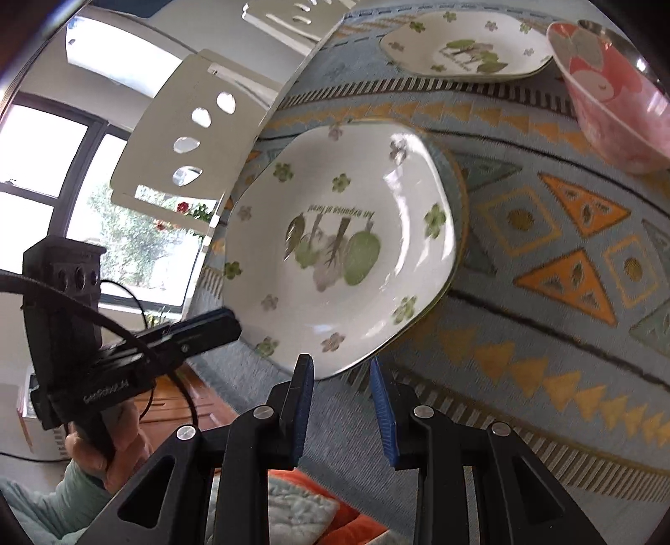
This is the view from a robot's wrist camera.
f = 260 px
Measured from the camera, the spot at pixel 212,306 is 27.8 cm away.
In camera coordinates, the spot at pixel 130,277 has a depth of 121.8 cm.
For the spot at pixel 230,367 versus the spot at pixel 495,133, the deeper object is the spot at pixel 230,367.
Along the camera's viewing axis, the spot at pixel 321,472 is 17.3 cm out.
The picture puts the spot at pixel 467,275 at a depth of 14.8 cm.
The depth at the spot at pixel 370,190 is 17.5 cm.
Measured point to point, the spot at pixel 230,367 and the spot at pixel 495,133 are 32.5 cm apart.
